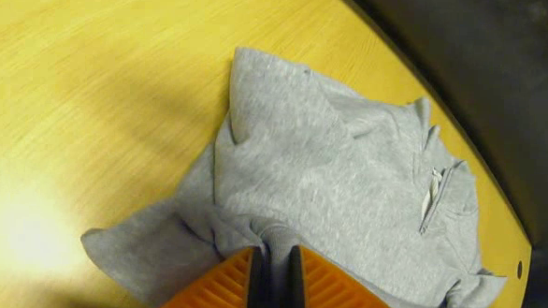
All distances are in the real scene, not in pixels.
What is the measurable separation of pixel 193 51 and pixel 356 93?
6.18 inches

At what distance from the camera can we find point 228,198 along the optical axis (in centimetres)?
16.8

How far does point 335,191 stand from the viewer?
0.683 ft

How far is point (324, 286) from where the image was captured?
0.105 meters

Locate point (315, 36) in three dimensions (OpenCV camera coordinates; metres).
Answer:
(0.044, -0.141, 0.291)

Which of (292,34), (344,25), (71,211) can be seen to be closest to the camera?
(71,211)

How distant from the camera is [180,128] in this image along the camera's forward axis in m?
0.183

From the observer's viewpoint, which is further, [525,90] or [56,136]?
[525,90]

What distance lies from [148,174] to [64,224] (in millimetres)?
60

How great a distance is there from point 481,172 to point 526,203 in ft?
0.636

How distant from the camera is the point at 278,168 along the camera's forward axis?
18.6 centimetres

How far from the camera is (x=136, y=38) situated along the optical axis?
0.594 ft

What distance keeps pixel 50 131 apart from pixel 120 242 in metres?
0.081

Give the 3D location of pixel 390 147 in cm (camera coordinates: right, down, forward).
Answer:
(10.7, -0.5, 26.0)

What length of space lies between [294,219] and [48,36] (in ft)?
0.707

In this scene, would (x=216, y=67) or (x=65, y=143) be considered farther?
(x=216, y=67)

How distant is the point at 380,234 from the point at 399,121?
0.131m

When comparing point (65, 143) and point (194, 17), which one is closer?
point (65, 143)

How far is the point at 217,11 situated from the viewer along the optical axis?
0.750 ft

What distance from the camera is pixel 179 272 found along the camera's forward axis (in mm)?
138

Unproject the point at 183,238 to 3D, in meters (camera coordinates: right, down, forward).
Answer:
(-0.049, 0.052, 0.151)

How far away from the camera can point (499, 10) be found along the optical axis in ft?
0.786

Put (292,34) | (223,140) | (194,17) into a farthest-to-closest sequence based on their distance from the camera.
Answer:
1. (292,34)
2. (194,17)
3. (223,140)
